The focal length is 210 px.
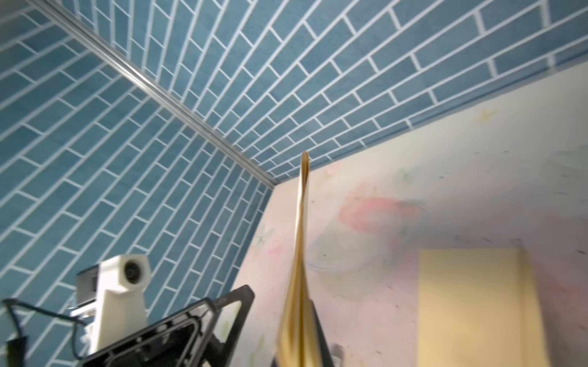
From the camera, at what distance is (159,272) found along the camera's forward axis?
592 mm

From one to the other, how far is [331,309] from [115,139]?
2.314 feet

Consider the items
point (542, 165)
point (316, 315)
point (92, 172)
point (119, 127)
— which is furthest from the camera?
point (119, 127)

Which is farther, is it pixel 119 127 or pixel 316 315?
pixel 119 127

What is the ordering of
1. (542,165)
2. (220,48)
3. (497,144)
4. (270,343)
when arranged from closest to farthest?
(542,165) < (497,144) < (270,343) < (220,48)

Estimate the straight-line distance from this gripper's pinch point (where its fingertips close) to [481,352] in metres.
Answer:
0.25

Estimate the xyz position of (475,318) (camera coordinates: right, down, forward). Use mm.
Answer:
(196, 131, 230)

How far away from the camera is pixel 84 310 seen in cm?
17.4

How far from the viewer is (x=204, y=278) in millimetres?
665

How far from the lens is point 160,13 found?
0.47 m

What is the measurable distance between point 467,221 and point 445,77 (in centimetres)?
26.6

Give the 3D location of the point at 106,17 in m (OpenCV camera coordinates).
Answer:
(-0.492, -0.418, 0.531)

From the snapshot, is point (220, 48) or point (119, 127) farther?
point (119, 127)

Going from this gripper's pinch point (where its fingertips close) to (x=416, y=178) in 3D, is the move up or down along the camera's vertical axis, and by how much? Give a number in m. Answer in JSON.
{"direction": "up", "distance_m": 0.074}

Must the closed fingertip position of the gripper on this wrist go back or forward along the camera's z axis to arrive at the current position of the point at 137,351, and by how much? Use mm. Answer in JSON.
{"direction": "forward", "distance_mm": 49}

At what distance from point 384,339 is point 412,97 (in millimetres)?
425

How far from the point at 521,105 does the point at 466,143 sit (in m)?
0.08

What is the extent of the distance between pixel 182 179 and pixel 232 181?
17.0 centimetres

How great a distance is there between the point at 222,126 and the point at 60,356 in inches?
26.19

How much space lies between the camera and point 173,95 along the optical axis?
681 mm

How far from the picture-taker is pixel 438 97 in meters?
0.42

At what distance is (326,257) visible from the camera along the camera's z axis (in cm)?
43.8

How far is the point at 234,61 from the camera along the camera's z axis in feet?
1.67

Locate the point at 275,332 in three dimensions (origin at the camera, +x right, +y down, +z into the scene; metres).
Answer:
(-0.049, 0.271, 0.427)

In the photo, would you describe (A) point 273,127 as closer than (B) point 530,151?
No

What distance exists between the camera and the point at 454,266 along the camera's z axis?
27.0cm

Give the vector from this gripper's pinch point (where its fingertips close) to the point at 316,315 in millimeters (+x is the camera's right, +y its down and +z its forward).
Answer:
(10, 9, 13)
